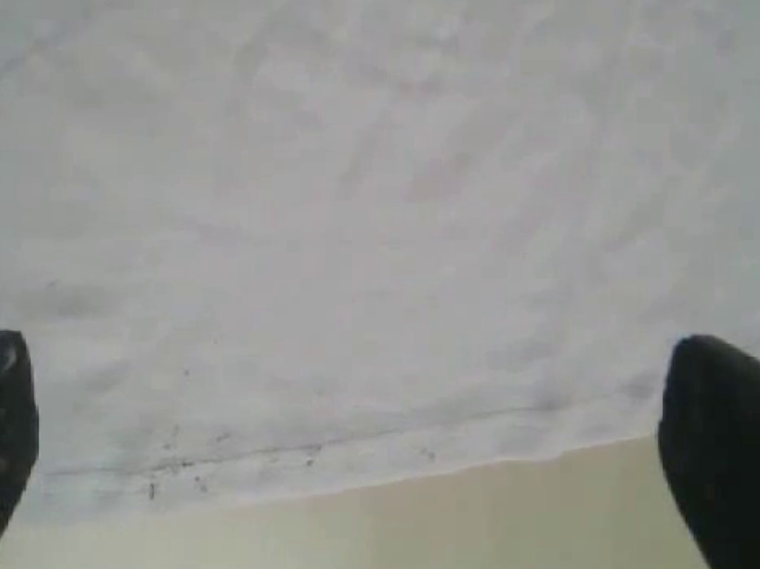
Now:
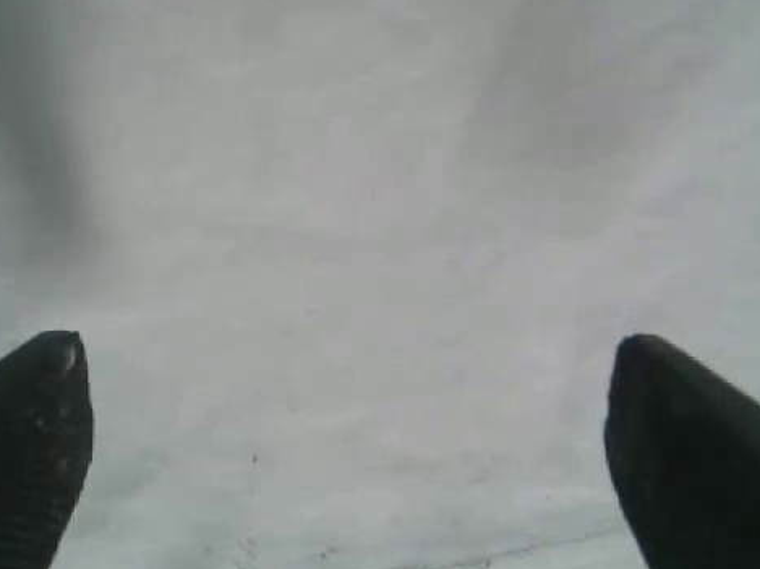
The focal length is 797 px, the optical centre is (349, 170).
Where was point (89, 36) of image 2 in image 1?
[135, 111]
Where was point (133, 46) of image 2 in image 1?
[159, 119]
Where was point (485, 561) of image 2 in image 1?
[317, 446]
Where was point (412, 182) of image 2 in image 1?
[307, 213]
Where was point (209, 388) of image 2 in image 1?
[167, 327]
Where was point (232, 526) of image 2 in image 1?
[165, 416]
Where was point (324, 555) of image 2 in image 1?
[220, 438]
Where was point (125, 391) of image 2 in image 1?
[114, 325]
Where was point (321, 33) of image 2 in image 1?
[269, 124]
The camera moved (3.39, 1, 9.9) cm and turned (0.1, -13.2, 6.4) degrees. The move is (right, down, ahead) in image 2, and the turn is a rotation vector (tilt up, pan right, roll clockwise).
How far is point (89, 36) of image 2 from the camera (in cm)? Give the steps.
Match in image 1: (135, 111)
Lens distortion: small
Corrected for the turn = (135, 111) rotated by (-0.1, 13.2, -6.4) degrees = (318, 128)
Parallax in x = 318 − 89 = 229 px
Pixels from centre = 318 − 349 = -31 px
Depth = (focal length × move right − pixels from centre × move ahead) / parallax = (797 × 3.39 − (-31) × 9.9) / 229 = (2701.83 − (-306.9)) / 229 = 3008.73 / 229 = 13.1 cm
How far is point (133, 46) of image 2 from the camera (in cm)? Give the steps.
Match in image 1: (159, 119)
Lens distortion: small
Corrected for the turn = (159, 119) rotated by (-0.1, 13.2, -6.4) degrees = (341, 133)
Parallax in x = 341 − 133 = 208 px
Pixels from centre = 341 − 349 = -8 px
Depth = (focal length × move right − pixels from centre × move ahead) / parallax = (797 × 3.39 − (-8) × 9.9) / 208 = (2701.83 − (-79.2)) / 208 = 2781.03 / 208 = 13.4 cm
